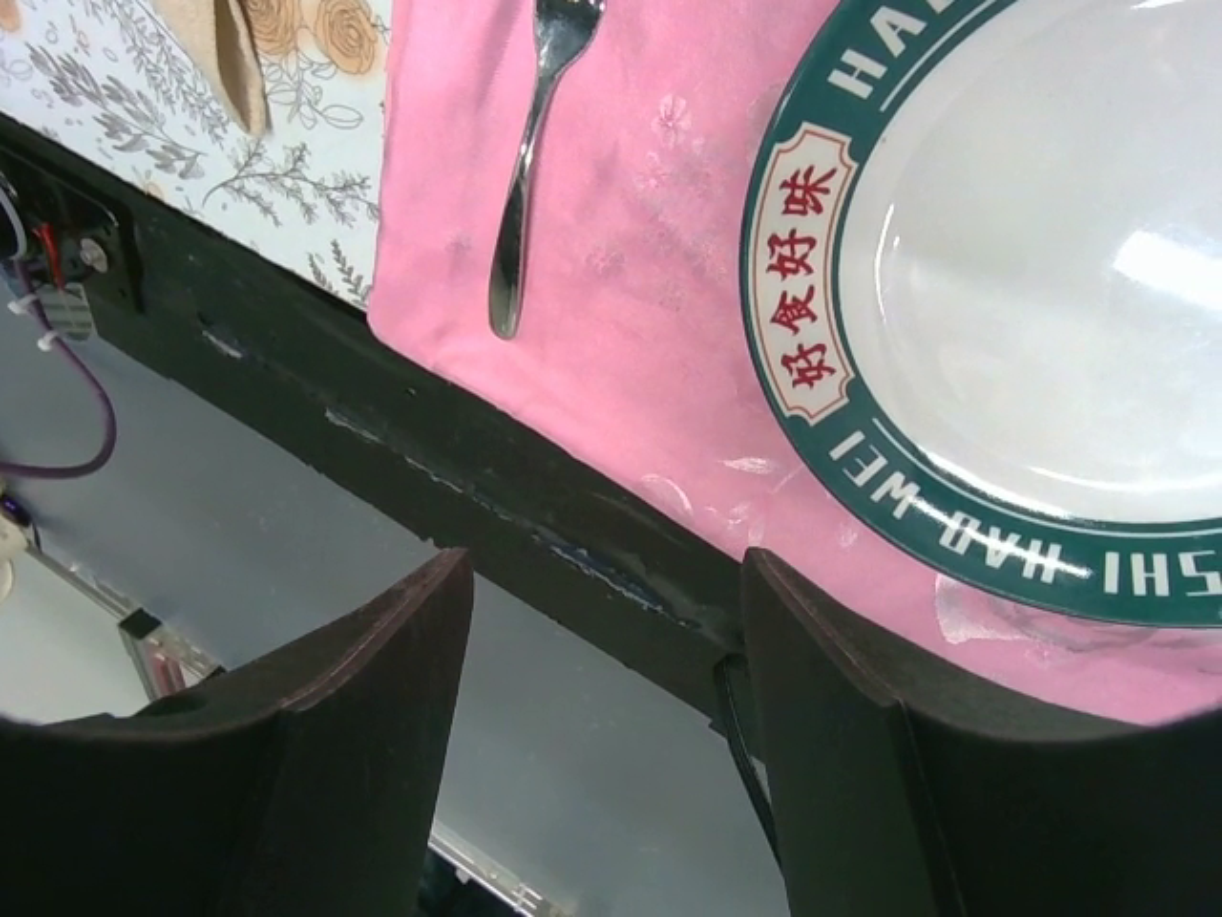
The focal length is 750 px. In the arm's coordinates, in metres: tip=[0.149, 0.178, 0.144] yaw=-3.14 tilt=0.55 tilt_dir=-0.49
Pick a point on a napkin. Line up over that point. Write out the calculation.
Napkin: pixel (210, 29)
Where the gripper would land: (781, 345)
Offset right in the image: about -0.231 m
Offset up in the image: about 0.073 m
Image right, in the arm's axes = (cos(yaw), sin(yaw)) = (cos(-3.14), sin(-3.14)) = (-1.000, -0.002)
Image up, in the arm's axes = (-sin(yaw), cos(yaw)) = (0.002, -1.000)
Move = offset right * image right + offset up * image up = -0.231 * (-1.000, -0.002) + 0.073 * (0.002, -1.000) = (0.231, -0.073) m
Goal = tip + move = (0.149, 0.178) + (0.231, -0.073) = (0.380, 0.105) m
Distance to move = sqrt(0.231^2 + (-0.073)^2) = 0.242 m
Lined up to begin with (within 0.02 m)? 0.242 >= 0.02, so no
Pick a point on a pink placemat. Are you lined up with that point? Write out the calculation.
Pink placemat: pixel (625, 367)
Where the gripper would land: (781, 345)
Offset right in the image: about -0.062 m
Offset up in the image: about -0.032 m
Image right, in the arm's axes = (cos(yaw), sin(yaw)) = (cos(-3.14), sin(-3.14)) = (-1.000, -0.002)
Image up, in the arm's axes = (-sin(yaw), cos(yaw)) = (0.002, -1.000)
Move = offset right * image right + offset up * image up = -0.062 * (-1.000, -0.002) + (-0.032) * (0.002, -1.000) = (0.062, 0.032) m
Goal = tip + move = (0.149, 0.178) + (0.062, 0.032) = (0.211, 0.210) m
Distance to move = sqrt(0.062^2 + 0.032^2) = 0.070 m
Lined up (within 0.02 m)? 0.070 >= 0.02, so no
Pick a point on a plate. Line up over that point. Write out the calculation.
Plate: pixel (982, 224)
Where the gripper would land: (781, 345)
Offset right in the image: about 0.045 m
Offset up in the image: about 0.040 m
Image right, in the arm's axes = (cos(yaw), sin(yaw)) = (cos(-3.14), sin(-3.14)) = (-1.000, -0.002)
Image up, in the arm's axes = (-sin(yaw), cos(yaw)) = (0.002, -1.000)
Move = offset right * image right + offset up * image up = 0.045 * (-1.000, -0.002) + 0.040 * (0.002, -1.000) = (-0.045, -0.040) m
Goal = tip + move = (0.149, 0.178) + (-0.045, -0.040) = (0.104, 0.138) m
Distance to move = sqrt((-0.045)^2 + (-0.040)^2) = 0.060 m
Lined up to begin with (within 0.02 m)? 0.060 >= 0.02, so no
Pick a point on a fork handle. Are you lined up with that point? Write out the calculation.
Fork handle: pixel (516, 220)
Where the gripper would land: (781, 345)
Offset right in the image: about -0.104 m
Offset up in the image: about 0.018 m
Image right, in the arm's axes = (cos(yaw), sin(yaw)) = (cos(-3.14), sin(-3.14)) = (-1.000, -0.002)
Image up, in the arm's axes = (-sin(yaw), cos(yaw)) = (0.002, -1.000)
Move = offset right * image right + offset up * image up = -0.104 * (-1.000, -0.002) + 0.018 * (0.002, -1.000) = (0.104, -0.018) m
Goal = tip + move = (0.149, 0.178) + (0.104, -0.018) = (0.253, 0.160) m
Distance to move = sqrt(0.104^2 + (-0.018)^2) = 0.106 m
Lined up (within 0.02 m)? 0.106 >= 0.02, so no
